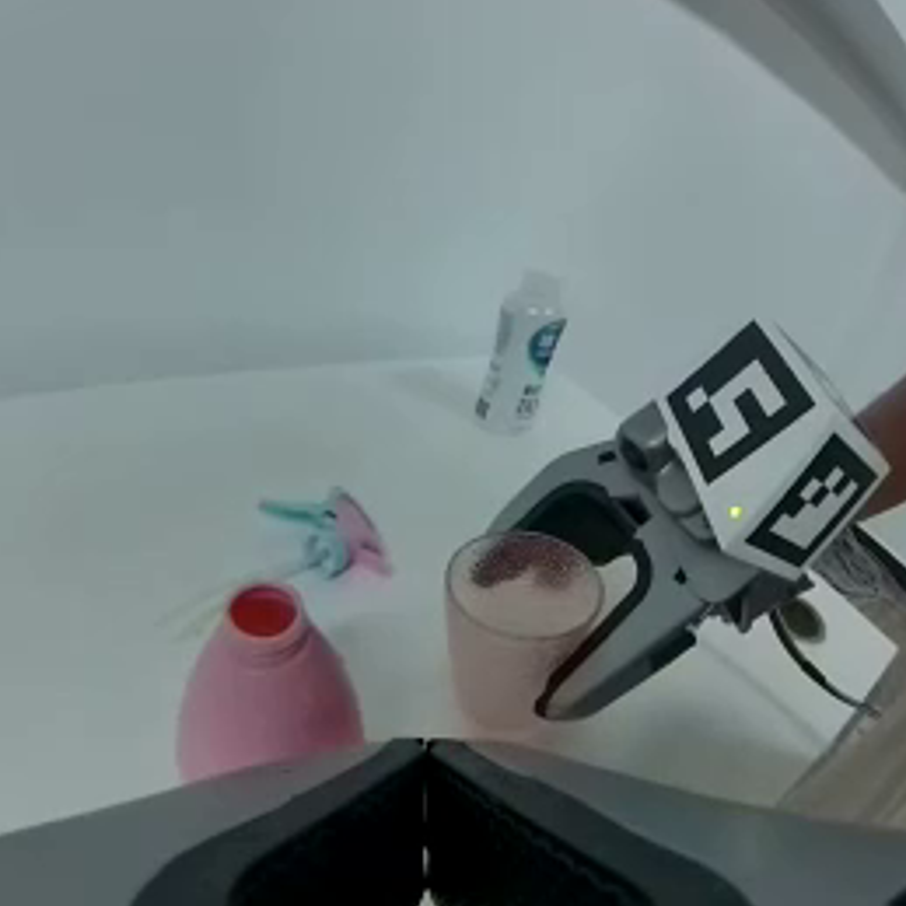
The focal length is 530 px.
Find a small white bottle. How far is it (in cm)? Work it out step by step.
Position in the image: (533, 320)
Opposite edges: (502, 432), (544, 273)
Span in the image = √((544 − 502)² + (432 − 273)²) = 164 px
Real span ≈ 17.0 cm
Distance from the camera = focal length × real span / span in the image = 530 × 17.0 / 164 = 54.9 cm
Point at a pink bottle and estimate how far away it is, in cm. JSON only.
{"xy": [267, 687], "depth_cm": 15.4}
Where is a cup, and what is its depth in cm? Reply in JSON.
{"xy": [526, 596], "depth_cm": 28.8}
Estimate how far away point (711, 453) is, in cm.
19.9
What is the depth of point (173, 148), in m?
0.445
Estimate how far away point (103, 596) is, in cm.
31.5
